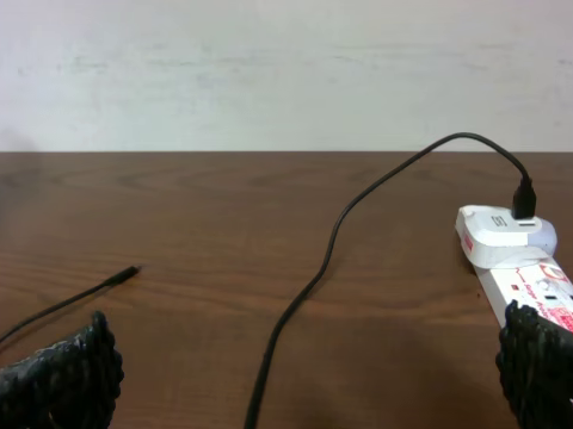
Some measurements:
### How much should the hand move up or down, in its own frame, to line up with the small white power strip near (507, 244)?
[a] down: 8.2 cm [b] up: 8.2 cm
[a]

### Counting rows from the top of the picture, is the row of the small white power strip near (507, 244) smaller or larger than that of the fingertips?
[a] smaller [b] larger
[a]

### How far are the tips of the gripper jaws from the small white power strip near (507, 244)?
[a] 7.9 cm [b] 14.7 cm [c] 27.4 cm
[c]

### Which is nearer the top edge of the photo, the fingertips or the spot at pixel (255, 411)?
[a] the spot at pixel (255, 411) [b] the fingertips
[b]

